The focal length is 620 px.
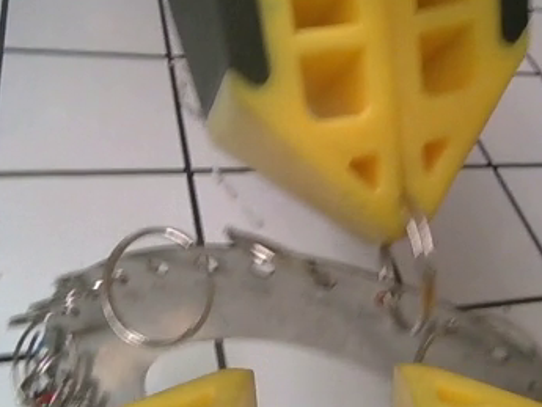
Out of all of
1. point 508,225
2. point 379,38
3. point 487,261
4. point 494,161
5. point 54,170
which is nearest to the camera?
point 379,38

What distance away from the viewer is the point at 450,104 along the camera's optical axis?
96 mm

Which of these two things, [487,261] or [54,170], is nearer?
[54,170]

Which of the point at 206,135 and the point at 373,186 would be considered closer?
the point at 373,186

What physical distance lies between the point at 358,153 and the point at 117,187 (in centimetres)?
25.0

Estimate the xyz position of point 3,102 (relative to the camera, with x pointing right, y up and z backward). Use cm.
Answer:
(-14.6, 5.6, -34.8)

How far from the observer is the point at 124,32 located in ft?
1.342

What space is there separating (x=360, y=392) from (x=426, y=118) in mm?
209

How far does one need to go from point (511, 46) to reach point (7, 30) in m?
0.361

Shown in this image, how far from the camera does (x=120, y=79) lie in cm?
37.9

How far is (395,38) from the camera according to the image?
9.1 centimetres

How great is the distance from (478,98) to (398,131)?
0.050ft

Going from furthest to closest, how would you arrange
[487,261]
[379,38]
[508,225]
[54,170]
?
[508,225]
[487,261]
[54,170]
[379,38]

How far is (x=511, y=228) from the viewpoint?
367 millimetres

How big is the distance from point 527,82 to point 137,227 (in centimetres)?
33.5

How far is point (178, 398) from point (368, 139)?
0.149ft

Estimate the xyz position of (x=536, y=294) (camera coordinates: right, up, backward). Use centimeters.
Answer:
(14.8, -5.1, -33.8)

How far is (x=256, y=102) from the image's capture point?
0.288ft

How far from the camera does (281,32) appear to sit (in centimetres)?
8.6

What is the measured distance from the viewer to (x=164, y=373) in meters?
0.268

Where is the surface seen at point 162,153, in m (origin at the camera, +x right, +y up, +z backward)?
(-0.060, 0.028, -0.348)

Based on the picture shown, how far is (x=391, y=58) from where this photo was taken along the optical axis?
9.1cm

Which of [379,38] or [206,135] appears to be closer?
[379,38]
